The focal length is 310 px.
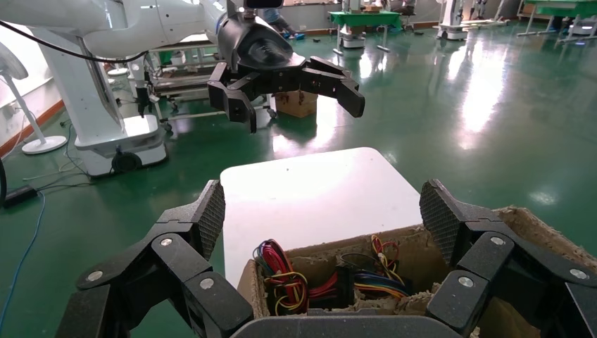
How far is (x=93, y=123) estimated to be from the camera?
158.5 cm

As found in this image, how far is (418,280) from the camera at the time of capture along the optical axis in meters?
0.45

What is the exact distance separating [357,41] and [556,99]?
2890mm

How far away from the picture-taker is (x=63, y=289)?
125.1 cm

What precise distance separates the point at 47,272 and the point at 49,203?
0.59 m

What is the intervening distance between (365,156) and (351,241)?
65.4 centimetres

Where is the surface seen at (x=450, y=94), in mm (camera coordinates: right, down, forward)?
(1436, -740, 2910)

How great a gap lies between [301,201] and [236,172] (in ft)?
0.84

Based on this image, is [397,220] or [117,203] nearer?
[397,220]

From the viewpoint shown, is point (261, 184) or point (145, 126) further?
point (145, 126)

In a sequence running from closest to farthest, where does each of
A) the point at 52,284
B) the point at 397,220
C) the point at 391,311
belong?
the point at 391,311 → the point at 397,220 → the point at 52,284

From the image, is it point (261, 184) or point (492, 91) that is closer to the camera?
point (261, 184)

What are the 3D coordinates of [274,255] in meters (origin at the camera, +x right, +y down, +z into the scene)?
(-0.030, 0.098, 0.360)

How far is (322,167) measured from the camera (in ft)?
3.22

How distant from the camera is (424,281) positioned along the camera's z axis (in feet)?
1.47

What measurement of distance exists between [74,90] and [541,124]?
9.992 feet

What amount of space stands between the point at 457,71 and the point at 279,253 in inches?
150.22

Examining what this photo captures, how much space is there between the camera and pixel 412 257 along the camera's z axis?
0.43 m

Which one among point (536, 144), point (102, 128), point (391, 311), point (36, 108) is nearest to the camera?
point (391, 311)

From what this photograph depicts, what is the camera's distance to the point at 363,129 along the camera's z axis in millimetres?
2384

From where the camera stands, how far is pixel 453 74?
11.211 ft

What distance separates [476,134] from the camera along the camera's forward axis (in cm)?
223.1

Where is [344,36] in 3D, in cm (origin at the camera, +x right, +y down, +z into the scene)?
(70.0, -213.1, 481.7)
